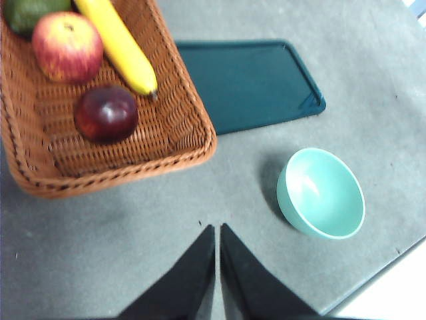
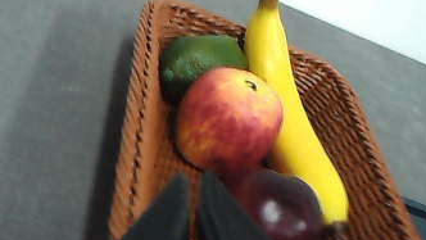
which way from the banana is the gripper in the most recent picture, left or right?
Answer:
left
